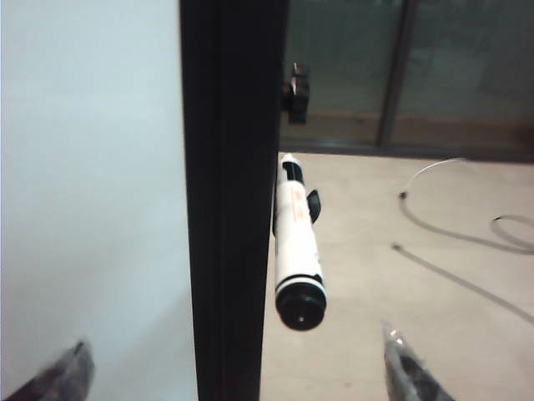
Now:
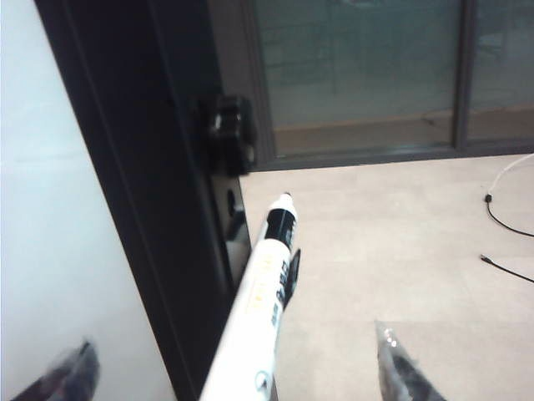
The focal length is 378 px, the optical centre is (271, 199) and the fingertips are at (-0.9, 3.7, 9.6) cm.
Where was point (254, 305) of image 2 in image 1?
[299, 218]
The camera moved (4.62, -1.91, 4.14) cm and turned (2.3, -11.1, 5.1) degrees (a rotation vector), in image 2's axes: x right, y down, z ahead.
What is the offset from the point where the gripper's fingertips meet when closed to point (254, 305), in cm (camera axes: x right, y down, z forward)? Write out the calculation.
Match in image 1: (299, 218)
Lens distortion: small
With the camera's turn undone = (299, 218) rotated by (-2.3, 11.1, -5.1) degrees = (377, 228)
Disparity in x = 377 − 254 = 123 px
Pixels from centre = 377 − 271 = 106 px
Depth = (focal length × move right − pixels from centre × move ahead) / disparity = (378 × 4.62 − 106 × 4.14) / 123 = (1746.36 − 438.84) / 123 = 1307.52 / 123 = 10.6 cm
Right of the camera = (x − centre x) × depth / focal length = (254 − 271) × 10.6 / 378 = -0.5 cm
Down from the camera = (y − centre y) × depth / focal length = (305 − 199) × 10.6 / 378 = 3.0 cm
From the fingertips = (right, down, depth) − fingertips = (-0.5, 3.0, 10.6) − (-0.9, 3.7, 9.6) = (0.4, -0.7, 1.0) cm
Is that point where the fingertips would close? maybe
